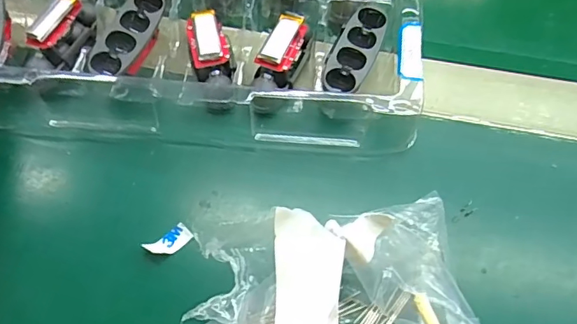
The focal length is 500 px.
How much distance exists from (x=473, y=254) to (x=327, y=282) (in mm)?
99

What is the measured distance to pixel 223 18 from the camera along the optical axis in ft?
1.049

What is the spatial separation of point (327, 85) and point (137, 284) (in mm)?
145

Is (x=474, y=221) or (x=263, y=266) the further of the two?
(x=474, y=221)

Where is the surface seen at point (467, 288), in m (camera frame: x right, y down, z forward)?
(0.092, 0.065, 0.261)

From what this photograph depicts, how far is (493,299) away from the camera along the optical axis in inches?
10.19

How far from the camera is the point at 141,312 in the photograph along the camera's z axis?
0.250 meters

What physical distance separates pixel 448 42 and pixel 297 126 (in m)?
0.116

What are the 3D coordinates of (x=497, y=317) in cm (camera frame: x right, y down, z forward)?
(10.6, 7.8, 25.5)

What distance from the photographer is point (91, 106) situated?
11.78 inches

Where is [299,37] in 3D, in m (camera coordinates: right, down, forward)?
(0.006, -0.072, 0.291)

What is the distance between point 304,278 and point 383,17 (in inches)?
6.46

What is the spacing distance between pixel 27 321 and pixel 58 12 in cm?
17.0

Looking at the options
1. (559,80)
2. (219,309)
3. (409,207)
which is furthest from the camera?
(559,80)

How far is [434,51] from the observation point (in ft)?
1.051

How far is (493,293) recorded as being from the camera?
0.260 meters

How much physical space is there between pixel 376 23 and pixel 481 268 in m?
0.148

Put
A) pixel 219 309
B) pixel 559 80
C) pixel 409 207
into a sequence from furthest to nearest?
pixel 559 80, pixel 409 207, pixel 219 309

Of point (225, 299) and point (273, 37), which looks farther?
point (273, 37)

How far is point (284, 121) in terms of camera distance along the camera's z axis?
298 mm

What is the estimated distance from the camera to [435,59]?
31.8 cm

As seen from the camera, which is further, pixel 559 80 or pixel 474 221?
pixel 559 80

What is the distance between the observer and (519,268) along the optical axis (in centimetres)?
26.2
